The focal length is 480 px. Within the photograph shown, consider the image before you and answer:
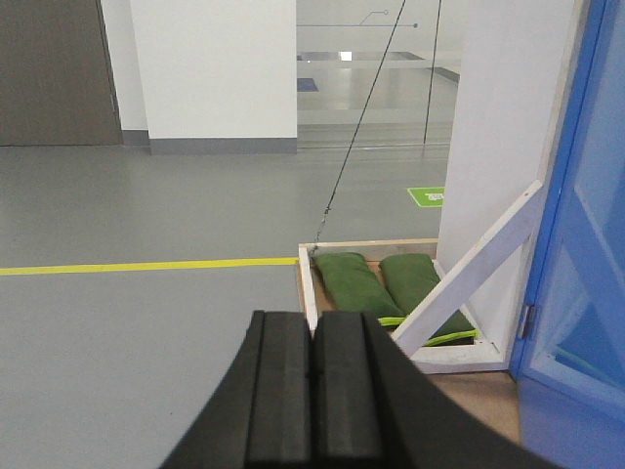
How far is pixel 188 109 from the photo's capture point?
3168 mm

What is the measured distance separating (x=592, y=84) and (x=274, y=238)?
56.51 inches

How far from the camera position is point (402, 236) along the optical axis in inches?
86.51

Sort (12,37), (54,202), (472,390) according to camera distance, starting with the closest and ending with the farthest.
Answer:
1. (472,390)
2. (54,202)
3. (12,37)

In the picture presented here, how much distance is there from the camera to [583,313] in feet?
3.301

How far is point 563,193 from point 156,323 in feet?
4.137

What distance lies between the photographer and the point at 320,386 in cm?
9.3

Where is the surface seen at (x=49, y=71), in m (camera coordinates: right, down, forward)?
(-1.742, -0.974, 3.236)

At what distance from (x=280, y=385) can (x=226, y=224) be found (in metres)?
2.233

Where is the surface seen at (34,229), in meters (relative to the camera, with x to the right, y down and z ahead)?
(-1.282, 0.055, 2.254)

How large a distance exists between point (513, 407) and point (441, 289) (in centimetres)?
36.1

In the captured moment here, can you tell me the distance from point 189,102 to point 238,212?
112.0 centimetres

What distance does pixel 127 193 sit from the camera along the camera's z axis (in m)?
2.645

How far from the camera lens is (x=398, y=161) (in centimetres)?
314.6

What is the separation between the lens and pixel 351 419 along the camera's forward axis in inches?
3.38

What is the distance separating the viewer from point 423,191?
269.2 cm

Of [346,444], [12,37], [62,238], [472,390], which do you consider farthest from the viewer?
[12,37]

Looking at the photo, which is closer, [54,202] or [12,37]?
[54,202]

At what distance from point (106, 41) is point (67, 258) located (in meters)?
1.808

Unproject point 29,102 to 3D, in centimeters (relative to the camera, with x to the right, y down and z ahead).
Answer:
(-192.1, -79.2, 332.0)

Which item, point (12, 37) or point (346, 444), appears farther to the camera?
point (12, 37)

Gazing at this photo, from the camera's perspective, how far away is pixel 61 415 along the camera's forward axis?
1.247 metres
